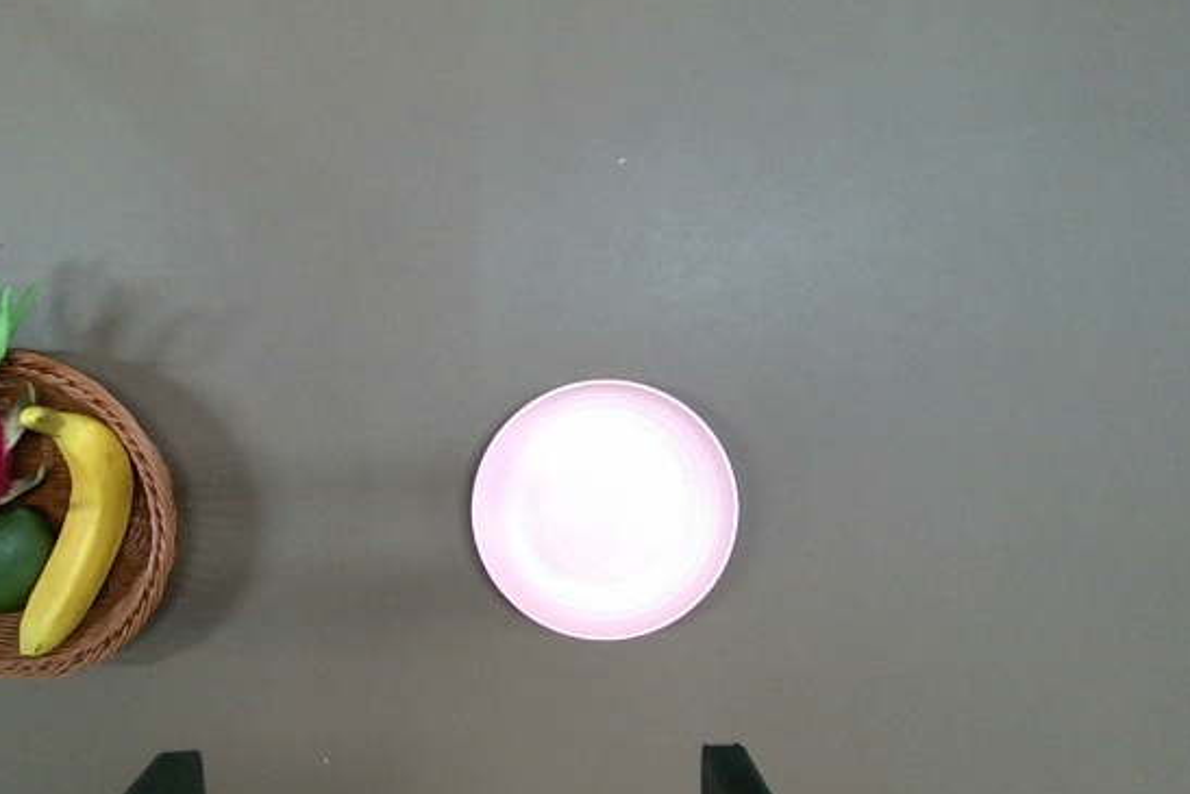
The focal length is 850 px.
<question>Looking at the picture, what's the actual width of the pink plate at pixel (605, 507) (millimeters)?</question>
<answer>197 mm</answer>
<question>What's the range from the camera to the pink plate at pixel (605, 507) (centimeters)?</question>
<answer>Its depth is about 63.4 cm.</answer>
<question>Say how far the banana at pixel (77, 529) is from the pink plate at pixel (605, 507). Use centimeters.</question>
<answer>approx 38.9 cm</answer>
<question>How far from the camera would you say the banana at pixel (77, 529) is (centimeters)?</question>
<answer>Its depth is about 61.2 cm.</answer>
